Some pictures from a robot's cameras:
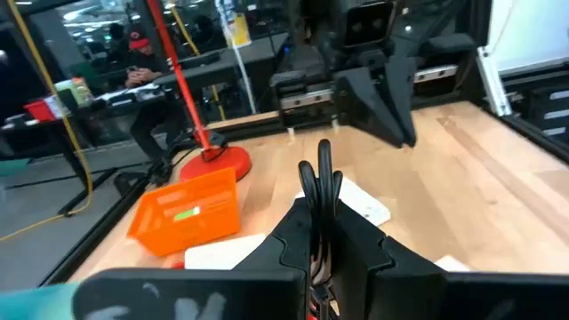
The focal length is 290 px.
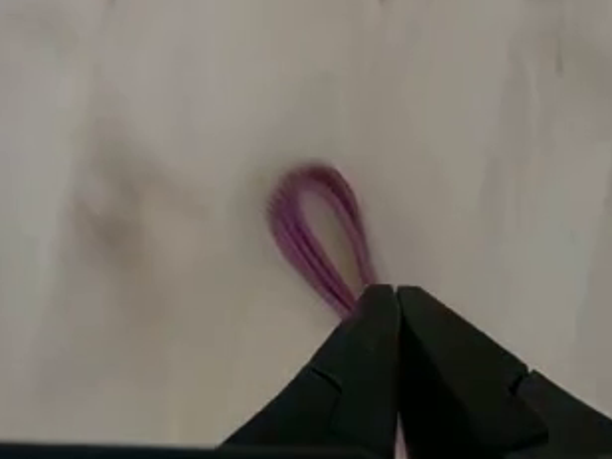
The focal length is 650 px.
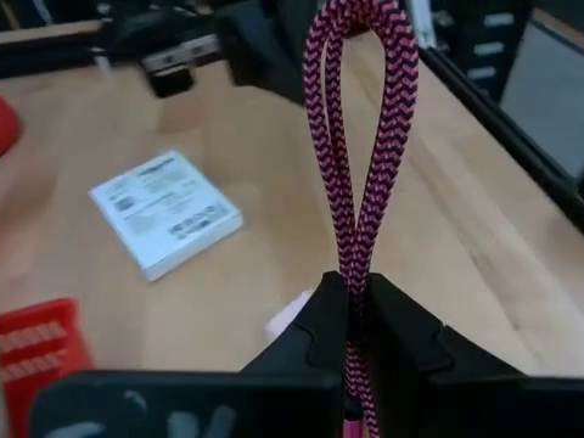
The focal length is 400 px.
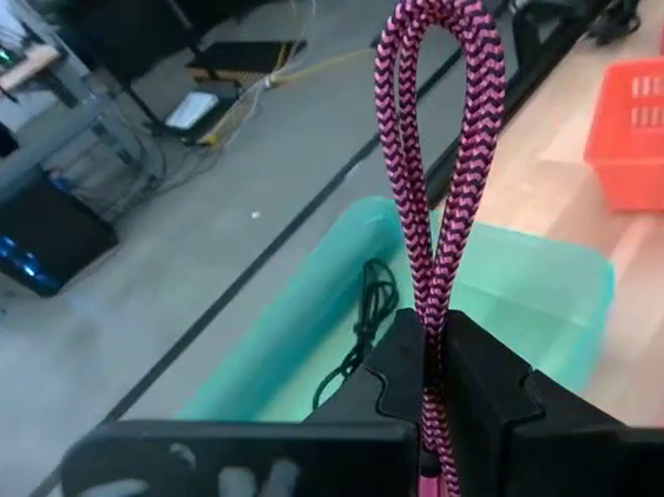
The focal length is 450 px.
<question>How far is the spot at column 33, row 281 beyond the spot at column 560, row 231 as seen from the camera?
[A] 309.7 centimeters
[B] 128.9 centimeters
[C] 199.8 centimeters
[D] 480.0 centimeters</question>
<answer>C</answer>
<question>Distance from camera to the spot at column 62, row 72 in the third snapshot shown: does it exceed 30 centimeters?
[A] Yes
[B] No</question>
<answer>A</answer>
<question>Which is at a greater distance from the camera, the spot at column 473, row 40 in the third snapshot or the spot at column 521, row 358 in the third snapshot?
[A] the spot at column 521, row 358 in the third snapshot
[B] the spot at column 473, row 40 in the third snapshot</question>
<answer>B</answer>
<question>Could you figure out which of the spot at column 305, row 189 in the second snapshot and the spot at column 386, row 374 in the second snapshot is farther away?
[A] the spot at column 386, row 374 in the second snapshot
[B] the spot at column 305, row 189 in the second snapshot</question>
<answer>B</answer>
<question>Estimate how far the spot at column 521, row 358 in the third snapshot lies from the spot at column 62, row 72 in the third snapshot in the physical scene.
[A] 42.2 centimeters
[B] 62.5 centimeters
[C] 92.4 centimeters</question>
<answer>B</answer>
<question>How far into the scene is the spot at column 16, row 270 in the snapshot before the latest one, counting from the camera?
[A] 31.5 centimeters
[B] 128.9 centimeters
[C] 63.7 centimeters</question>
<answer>A</answer>
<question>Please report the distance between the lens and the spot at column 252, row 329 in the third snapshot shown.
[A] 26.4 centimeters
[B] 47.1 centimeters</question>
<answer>A</answer>
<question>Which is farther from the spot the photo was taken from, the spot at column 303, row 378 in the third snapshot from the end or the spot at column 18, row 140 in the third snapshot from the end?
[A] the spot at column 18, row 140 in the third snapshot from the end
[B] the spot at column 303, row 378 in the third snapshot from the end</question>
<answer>A</answer>
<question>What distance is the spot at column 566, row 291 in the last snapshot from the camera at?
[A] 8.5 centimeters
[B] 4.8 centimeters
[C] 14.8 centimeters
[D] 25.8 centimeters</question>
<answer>D</answer>
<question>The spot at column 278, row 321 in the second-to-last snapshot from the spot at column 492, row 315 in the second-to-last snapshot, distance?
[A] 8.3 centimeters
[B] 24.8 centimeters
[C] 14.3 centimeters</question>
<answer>C</answer>
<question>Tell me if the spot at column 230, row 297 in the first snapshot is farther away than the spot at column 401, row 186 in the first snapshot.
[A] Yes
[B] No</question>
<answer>B</answer>
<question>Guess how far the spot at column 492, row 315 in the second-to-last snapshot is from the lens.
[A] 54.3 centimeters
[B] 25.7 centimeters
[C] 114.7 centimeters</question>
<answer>B</answer>
